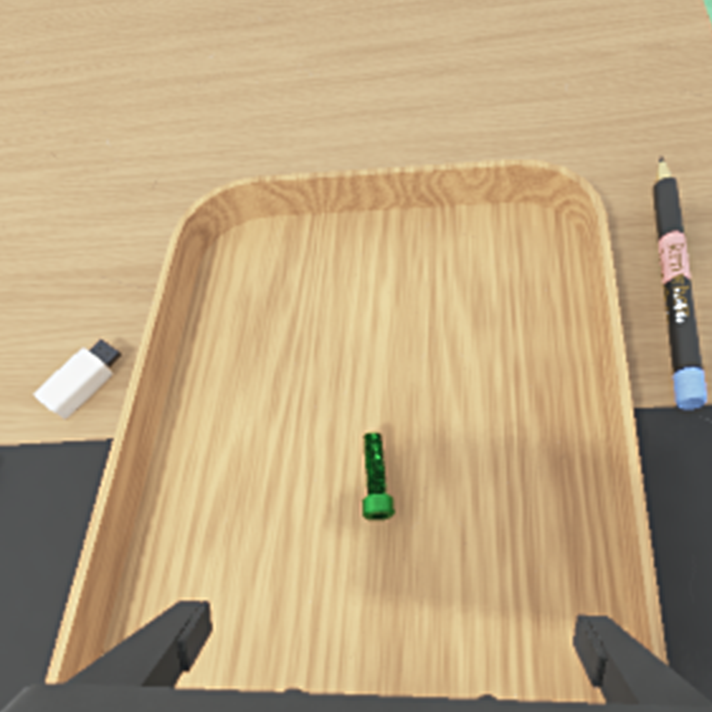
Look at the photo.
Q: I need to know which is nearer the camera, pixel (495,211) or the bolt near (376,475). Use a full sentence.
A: Between pixel (495,211) and the bolt near (376,475), the one closer to the camera is the bolt near (376,475).
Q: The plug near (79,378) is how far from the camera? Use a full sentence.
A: From the lens, the plug near (79,378) is about 257 mm away.
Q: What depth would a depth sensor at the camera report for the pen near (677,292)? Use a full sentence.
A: The depth at the pen near (677,292) is 225 mm.
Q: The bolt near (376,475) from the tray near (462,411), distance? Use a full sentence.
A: The distance of the bolt near (376,475) from the tray near (462,411) is about 48 mm.
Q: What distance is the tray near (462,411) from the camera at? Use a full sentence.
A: By my estimate, the tray near (462,411) is 218 mm from the camera.
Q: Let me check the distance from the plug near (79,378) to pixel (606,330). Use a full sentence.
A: The distance of the plug near (79,378) from pixel (606,330) is about 233 mm.
